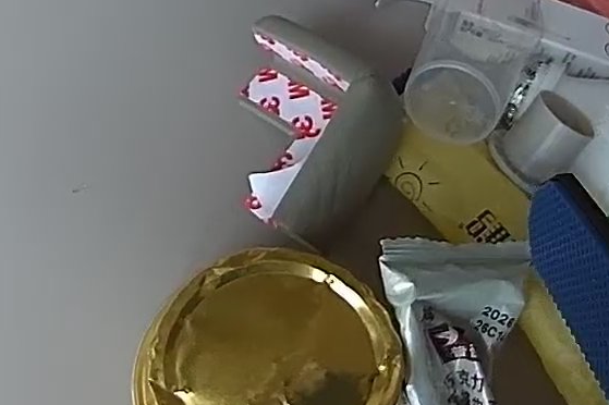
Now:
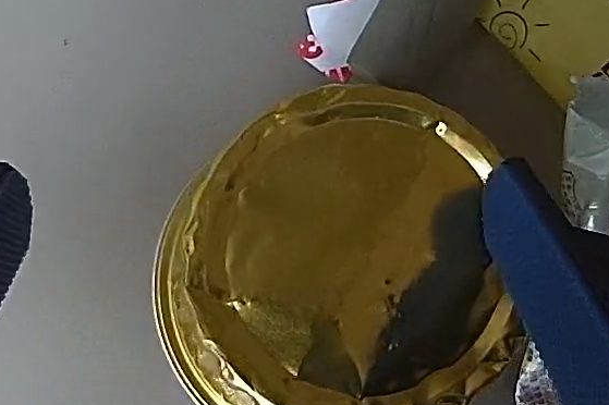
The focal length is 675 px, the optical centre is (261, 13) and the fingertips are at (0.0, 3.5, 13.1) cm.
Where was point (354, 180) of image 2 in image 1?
[267, 313]
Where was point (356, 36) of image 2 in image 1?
[279, 201]
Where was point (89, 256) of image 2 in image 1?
[80, 357]
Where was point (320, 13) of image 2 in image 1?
[259, 179]
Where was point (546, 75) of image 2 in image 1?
[437, 221]
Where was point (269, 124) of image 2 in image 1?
[209, 275]
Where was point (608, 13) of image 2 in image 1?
[488, 173]
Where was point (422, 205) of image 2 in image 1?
[314, 332]
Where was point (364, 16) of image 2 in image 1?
[285, 186]
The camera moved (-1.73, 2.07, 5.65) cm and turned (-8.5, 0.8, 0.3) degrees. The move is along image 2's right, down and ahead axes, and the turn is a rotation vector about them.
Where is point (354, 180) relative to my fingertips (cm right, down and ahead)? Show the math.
In image 1: (267, 313)
Lens distortion: large, but it has little effect on this depth
Without the rotation = (267, 313) rotated by (8.5, -0.8, -0.3) degrees = (259, 200)
Disparity in x = 259 - 354 = -95 px
Pixels from centre = 259 - 261 = -2 px
Depth = (focal length * move right - pixels from centre * move ahead) / disparity = (675 * (-1.73) - (-2) * 5.65) / (-95) = (-1167.75 - (-11.3)) / (-95) = -1156.45 / (-95) = 12.2 cm
Right of the camera = (x - centre x) * depth / focal length = (354 - 261) * 12.2 / 675 = 1.7 cm
Down from the camera = (y - centre y) * depth / focal length = (180 - 13) * 12.2 / 675 = 3.0 cm
Offset = (right, down, depth) - fingertips = (1.7, 3.0, 12.2) - (0.0, 3.5, 13.1) = (1.7, -0.5, -0.9) cm
Is that point where the fingertips would close? yes
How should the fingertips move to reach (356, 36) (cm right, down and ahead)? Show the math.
In image 1: (279, 201)
Lens distortion: small
Without the rotation = (279, 201) rotated by (8.5, -0.8, -0.3) degrees = (270, 97)
Disparity in x = 270 - 356 = -86 px
Pixels from centre = 270 - 261 = 9 px
Depth = (focal length * move right - pixels from centre * move ahead) / disparity = (675 * (-1.73) - 9 * 5.65) / (-86) = (-1167.75 - 50.85) / (-86) = -1218.6 / (-86) = 14.2 cm
Right of the camera = (x - centre x) * depth / focal length = (356 - 261) * 14.2 / 675 = 2.0 cm
Down from the camera = (y - centre y) * depth / focal length = (36 - 13) * 14.2 / 675 = 0.5 cm
Offset = (right, down, depth) - fingertips = (2.0, 0.5, 14.2) - (0.0, 3.5, 13.1) = (2.0, -3.0, 1.1) cm
Is that point where the fingertips would close? no
